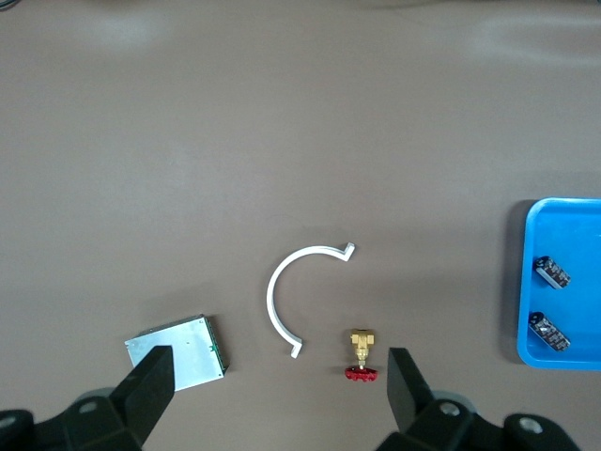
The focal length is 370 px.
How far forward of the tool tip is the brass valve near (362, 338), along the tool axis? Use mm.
388 mm
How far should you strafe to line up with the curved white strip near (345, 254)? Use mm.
right 73 mm
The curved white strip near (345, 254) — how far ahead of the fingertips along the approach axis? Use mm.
395 mm
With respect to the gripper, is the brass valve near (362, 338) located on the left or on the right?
right
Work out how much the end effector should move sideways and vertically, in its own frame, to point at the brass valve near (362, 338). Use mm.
right 100 mm, then down 142 mm
